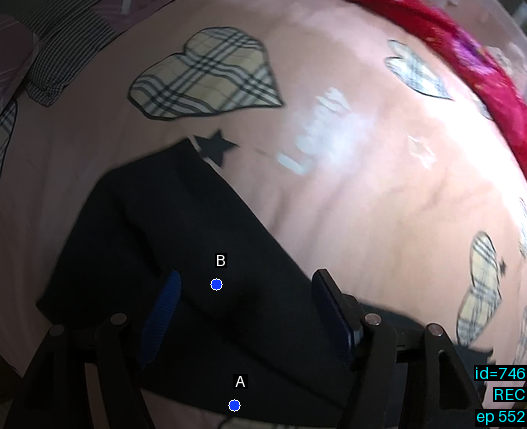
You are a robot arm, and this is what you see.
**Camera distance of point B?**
about 19 centimeters

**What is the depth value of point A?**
about 17 centimeters

